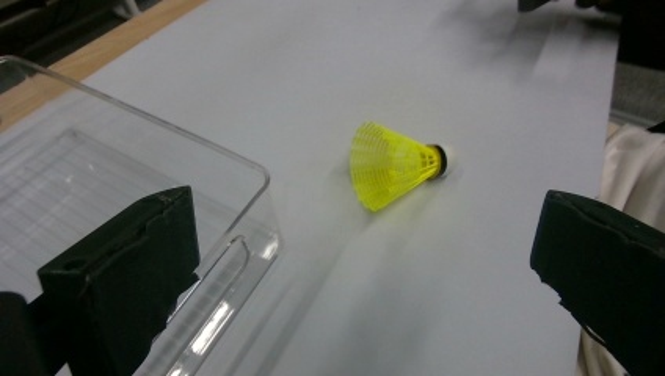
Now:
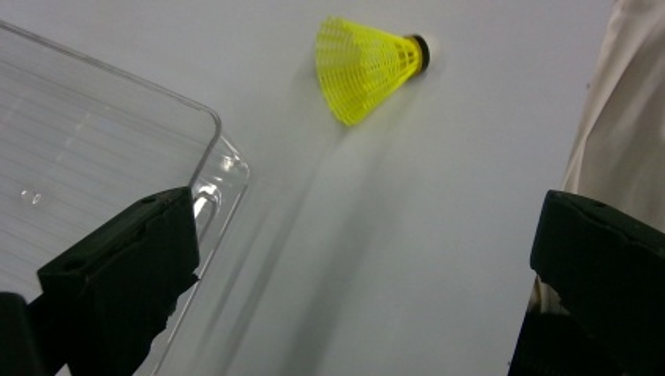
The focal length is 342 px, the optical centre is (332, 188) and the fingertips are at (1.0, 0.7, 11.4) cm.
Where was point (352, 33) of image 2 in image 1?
[382, 132]
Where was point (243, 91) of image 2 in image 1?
[287, 178]
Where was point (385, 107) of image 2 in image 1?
[408, 201]
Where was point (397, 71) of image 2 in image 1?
[419, 168]
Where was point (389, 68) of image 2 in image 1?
[412, 164]
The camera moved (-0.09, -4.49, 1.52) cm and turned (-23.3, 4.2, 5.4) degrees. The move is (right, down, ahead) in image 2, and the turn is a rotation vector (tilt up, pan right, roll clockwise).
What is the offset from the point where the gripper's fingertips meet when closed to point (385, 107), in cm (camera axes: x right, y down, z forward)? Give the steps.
Same point in image 1: (408, 201)
Lens distortion: small
Corrected for the turn = (408, 201) rotated by (23.3, -4.2, -5.4) degrees = (380, 50)
Shift in y = 50 - 107 = -57 px
Pixels from centre = 50 - 188 = -138 px
Depth = (focal length * move down - pixels from centre * move ahead) / shift = (342 * (-4.49) - (-138) * 1.52) / (-57) = (-1535.58 - (-209.76)) / (-57) = -1325.82 / (-57) = 23.3 cm
Right of the camera = (x - centre x) * depth / focal length = (385 - 332) * 23.3 / 342 = 3.6 cm
Down from the camera = (y - centre y) * depth / focal length = (107 - 188) * 23.3 / 342 = -5.5 cm
Offset = (right, down, depth) - fingertips = (3.6, -5.5, 23.3) - (1.0, 0.7, 11.4) = (2.6, -6.2, 11.9) cm
Would closing now pinch that exact spot? no
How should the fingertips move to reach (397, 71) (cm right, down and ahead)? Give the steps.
Same point in image 1: (419, 168)
Lens distortion: small
Corrected for the turn = (419, 168) rotated by (23.3, -4.2, -5.4) degrees = (392, 10)
Shift in y = 10 - 71 = -61 px
Pixels from centre = 10 - 188 = -178 px
Depth = (focal length * move down - pixels from centre * move ahead) / shift = (342 * (-4.49) - (-178) * 1.52) / (-61) = (-1535.58 - (-270.56)) / (-61) = -1265.02 / (-61) = 20.7 cm
Right of the camera = (x - centre x) * depth / focal length = (397 - 332) * 20.7 / 342 = 3.9 cm
Down from the camera = (y - centre y) * depth / focal length = (71 - 188) * 20.7 / 342 = -7.1 cm
Offset = (right, down, depth) - fingertips = (3.9, -7.1, 20.7) - (1.0, 0.7, 11.4) = (2.9, -7.8, 9.3) cm
Would closing now pinch that exact spot? no
